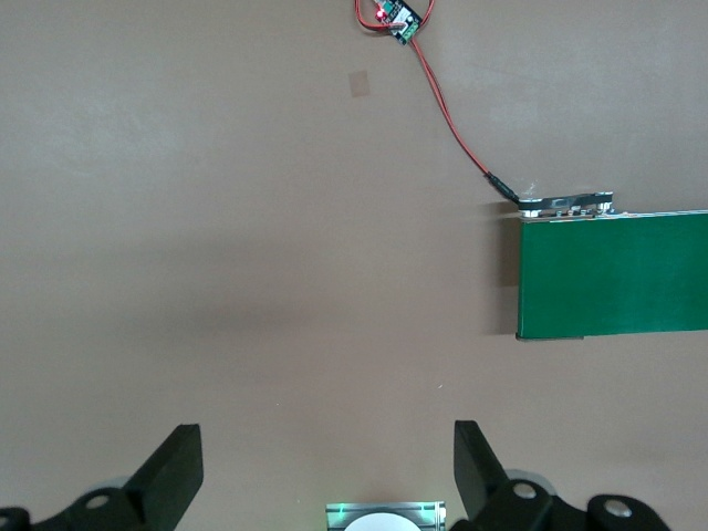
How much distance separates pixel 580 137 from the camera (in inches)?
21.44

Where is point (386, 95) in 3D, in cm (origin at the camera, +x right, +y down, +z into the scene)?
(3.7, -22.1, 54.1)

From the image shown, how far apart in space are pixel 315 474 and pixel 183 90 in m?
0.599

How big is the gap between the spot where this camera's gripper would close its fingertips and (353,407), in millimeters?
513

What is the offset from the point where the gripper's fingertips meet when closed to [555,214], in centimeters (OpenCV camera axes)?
(24.9, -13.0, 34.9)

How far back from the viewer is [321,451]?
67.8 centimetres

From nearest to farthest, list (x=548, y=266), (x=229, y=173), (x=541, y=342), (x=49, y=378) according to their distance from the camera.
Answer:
(x=548, y=266)
(x=229, y=173)
(x=541, y=342)
(x=49, y=378)

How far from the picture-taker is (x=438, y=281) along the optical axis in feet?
1.970

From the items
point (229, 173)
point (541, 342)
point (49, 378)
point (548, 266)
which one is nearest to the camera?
point (548, 266)

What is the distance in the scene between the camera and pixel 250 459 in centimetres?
68.7

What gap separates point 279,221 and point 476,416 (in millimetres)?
413

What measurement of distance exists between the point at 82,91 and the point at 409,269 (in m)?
0.491

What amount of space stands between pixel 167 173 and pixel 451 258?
40.3 cm

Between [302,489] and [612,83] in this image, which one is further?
[302,489]

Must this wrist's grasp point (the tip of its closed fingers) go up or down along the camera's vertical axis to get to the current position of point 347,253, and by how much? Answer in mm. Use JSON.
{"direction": "up", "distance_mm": 85}

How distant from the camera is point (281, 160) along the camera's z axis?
567 mm

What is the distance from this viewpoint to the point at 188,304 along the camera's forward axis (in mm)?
623

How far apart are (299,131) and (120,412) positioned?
517mm

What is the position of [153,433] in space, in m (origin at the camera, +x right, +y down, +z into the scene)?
(-0.326, 0.260, 0.680)

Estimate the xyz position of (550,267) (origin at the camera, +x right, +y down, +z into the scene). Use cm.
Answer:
(23.5, -0.4, 52.0)

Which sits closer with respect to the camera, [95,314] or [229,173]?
[229,173]

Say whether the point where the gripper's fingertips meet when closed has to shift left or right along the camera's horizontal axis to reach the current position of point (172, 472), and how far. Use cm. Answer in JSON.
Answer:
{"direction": "left", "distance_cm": 4.4}

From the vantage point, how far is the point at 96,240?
23.73 inches

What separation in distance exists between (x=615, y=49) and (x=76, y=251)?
0.760 m

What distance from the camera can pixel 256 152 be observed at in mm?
565

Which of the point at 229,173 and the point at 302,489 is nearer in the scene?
the point at 229,173

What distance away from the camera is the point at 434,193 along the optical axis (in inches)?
22.43
